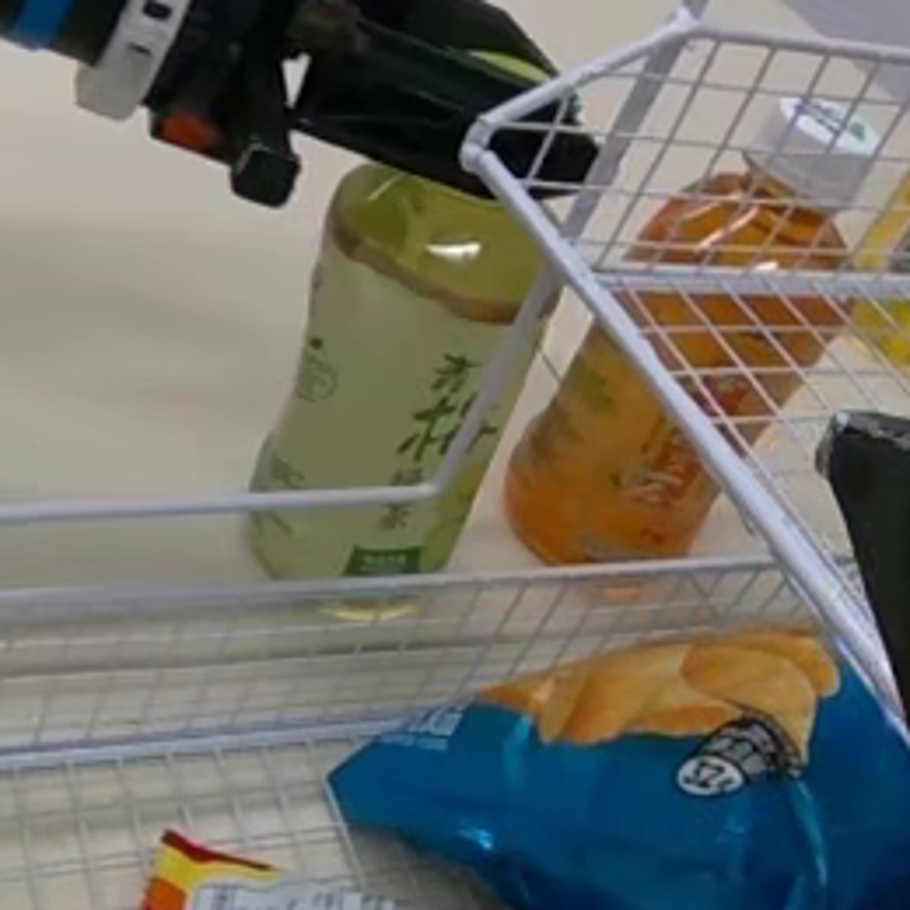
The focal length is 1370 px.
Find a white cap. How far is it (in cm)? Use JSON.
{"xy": [810, 148], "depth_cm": 34.3}
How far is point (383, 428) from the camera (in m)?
0.346
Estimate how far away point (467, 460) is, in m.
0.360
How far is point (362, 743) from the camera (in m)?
0.352
